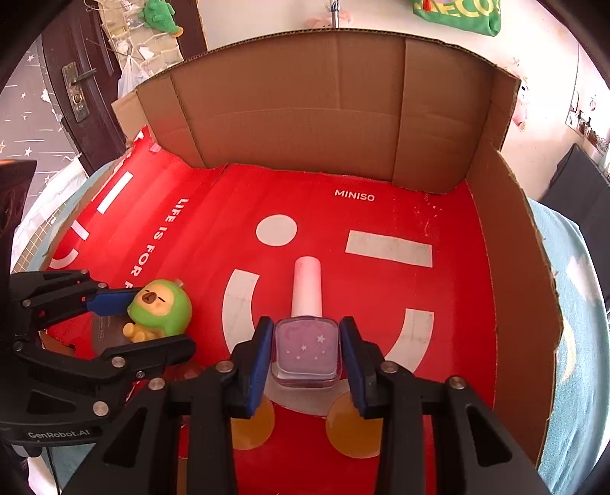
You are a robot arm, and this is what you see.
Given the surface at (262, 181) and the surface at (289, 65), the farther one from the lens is the surface at (262, 181).
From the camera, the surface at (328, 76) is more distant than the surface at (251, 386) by 6 cm.
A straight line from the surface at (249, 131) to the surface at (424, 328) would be 22 cm long.
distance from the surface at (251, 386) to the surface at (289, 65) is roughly 20 cm
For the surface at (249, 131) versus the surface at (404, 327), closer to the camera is the surface at (404, 327).
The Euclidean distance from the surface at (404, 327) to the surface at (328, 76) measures 18 cm.
